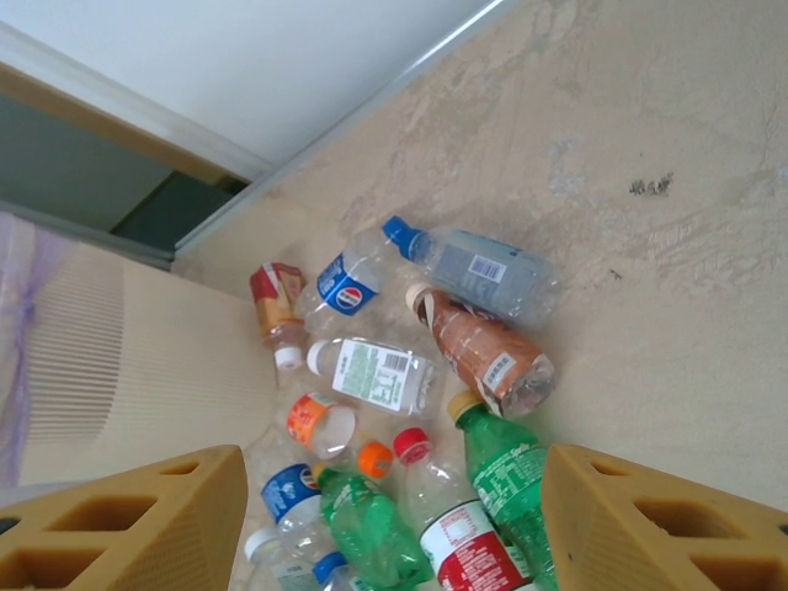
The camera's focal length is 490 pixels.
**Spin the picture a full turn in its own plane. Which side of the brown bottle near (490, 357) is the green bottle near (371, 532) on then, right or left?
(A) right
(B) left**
(B) left

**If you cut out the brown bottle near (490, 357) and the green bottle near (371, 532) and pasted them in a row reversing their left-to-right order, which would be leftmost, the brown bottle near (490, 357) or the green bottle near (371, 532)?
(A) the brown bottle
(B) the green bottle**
(A) the brown bottle

